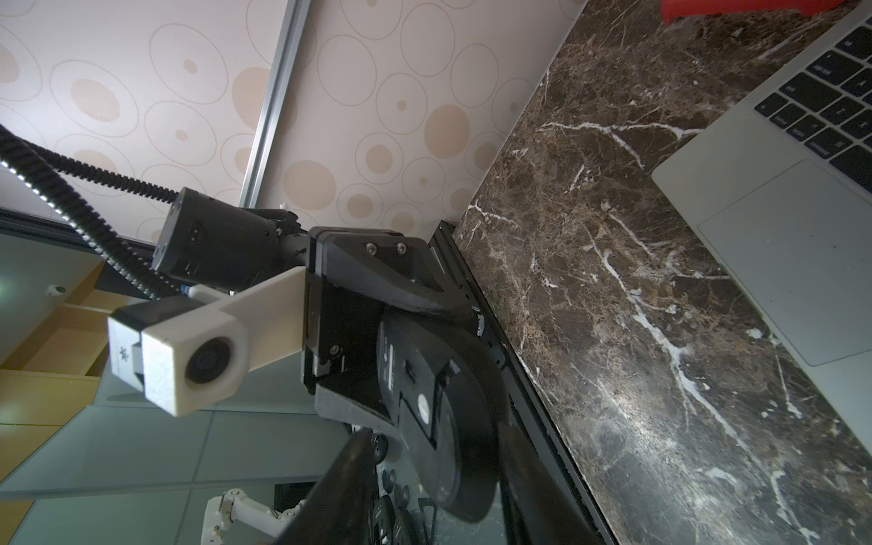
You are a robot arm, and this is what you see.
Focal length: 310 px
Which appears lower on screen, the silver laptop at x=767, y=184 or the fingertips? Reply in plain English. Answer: The fingertips are lower in the frame.
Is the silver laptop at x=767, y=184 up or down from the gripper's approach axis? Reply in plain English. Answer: To aim directly at the silver laptop at x=767, y=184, the end effector must shift, in its own frame, up.
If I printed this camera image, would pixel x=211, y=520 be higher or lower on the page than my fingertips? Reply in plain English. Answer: In the camera image, pixel x=211, y=520 appears lower than the fingertips.
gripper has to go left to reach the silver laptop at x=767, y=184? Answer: No
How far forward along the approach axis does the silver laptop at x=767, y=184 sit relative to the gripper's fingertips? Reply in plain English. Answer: The silver laptop at x=767, y=184 lies ahead of the gripper tips, along the gripper axis, by 213 mm.
